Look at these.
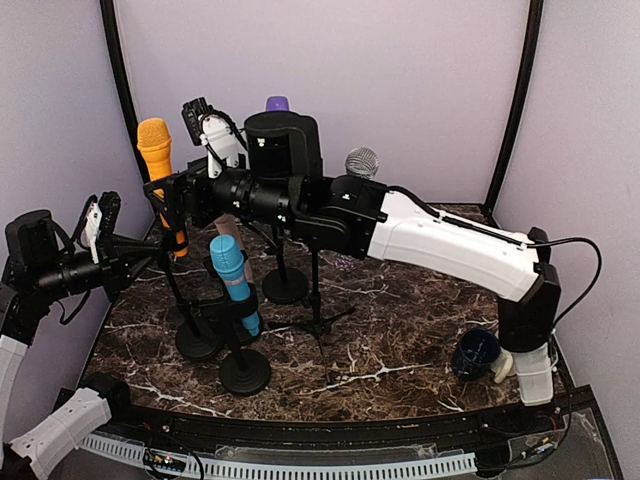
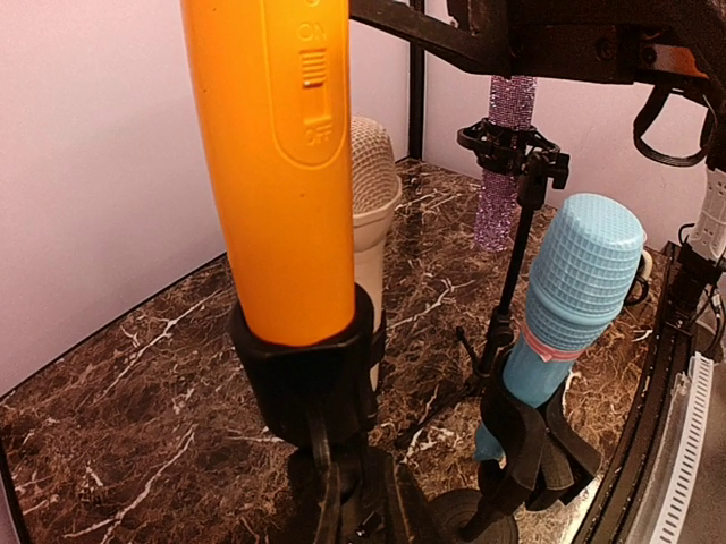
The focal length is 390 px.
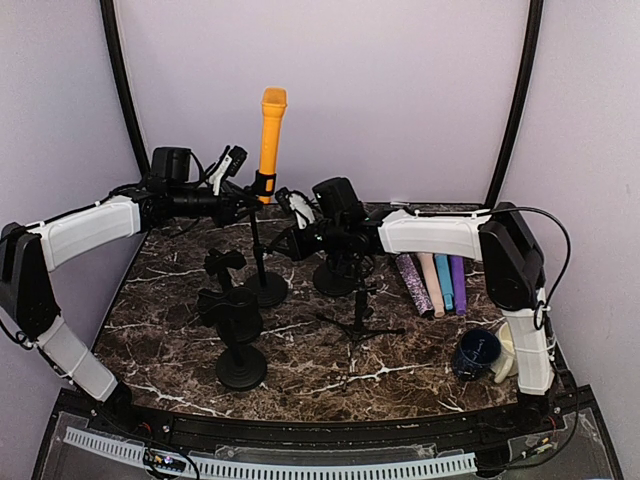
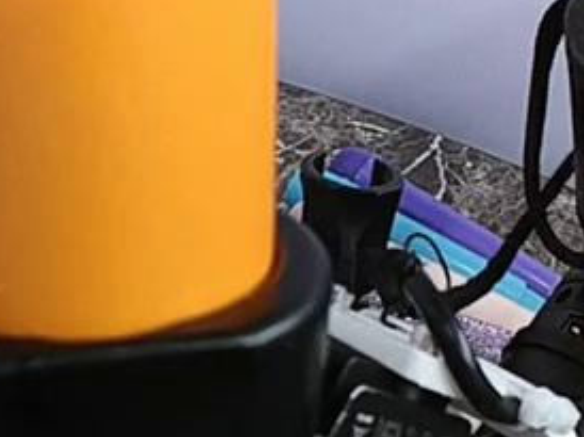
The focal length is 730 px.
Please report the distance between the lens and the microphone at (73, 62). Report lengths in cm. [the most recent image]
Maybe 4 centimeters.
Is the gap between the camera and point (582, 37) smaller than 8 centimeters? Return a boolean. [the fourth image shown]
False
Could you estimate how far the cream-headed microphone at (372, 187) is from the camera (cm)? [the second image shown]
The depth is 16 centimeters.
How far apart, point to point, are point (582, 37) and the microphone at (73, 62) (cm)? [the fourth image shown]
It's about 13 centimeters.
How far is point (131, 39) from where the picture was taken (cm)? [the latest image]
About 4 centimeters.
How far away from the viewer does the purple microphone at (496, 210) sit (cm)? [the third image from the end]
Depth: 35 centimeters.
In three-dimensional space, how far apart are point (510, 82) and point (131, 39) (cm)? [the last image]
The distance is about 79 centimeters.
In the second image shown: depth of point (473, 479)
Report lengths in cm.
Depth: 37 centimeters.
